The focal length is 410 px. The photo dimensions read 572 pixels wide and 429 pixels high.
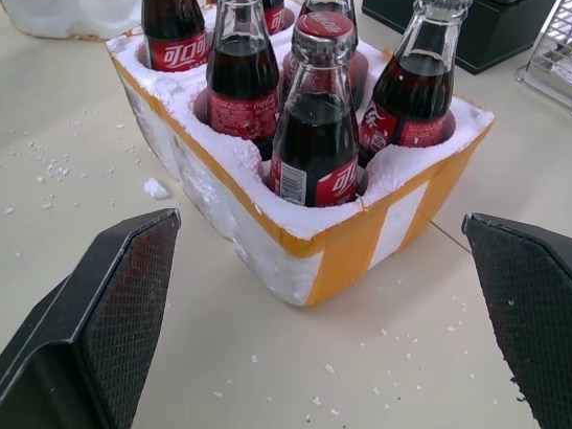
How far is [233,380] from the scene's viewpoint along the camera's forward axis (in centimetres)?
25.7

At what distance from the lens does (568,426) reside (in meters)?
0.068

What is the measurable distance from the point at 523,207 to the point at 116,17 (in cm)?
49.2

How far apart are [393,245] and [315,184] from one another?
106mm

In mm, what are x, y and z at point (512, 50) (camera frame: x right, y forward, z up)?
(275, 505, 199)

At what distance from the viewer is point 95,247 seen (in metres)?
0.072

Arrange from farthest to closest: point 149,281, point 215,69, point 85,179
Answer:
point 85,179 → point 215,69 → point 149,281

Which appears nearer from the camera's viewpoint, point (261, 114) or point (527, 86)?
point (261, 114)

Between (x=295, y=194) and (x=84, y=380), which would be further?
(x=295, y=194)

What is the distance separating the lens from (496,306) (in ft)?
0.296

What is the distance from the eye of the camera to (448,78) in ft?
0.781

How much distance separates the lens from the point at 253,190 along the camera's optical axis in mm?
224

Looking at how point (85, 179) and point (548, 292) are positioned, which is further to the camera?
point (85, 179)

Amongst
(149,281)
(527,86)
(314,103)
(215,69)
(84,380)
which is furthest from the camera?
(527,86)

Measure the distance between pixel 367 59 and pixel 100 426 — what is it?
0.302 m

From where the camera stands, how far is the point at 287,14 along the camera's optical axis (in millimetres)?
360

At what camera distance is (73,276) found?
0.214 feet

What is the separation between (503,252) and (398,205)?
163 millimetres

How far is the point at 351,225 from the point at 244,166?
2.73 inches

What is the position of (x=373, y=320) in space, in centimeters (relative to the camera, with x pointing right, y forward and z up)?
(6.0, 28.7, -7.3)

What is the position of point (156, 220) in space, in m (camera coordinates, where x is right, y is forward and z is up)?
(-0.029, 0.090, -0.001)

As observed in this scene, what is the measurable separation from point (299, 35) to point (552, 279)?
149 mm

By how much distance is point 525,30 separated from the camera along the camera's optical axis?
48.8 centimetres
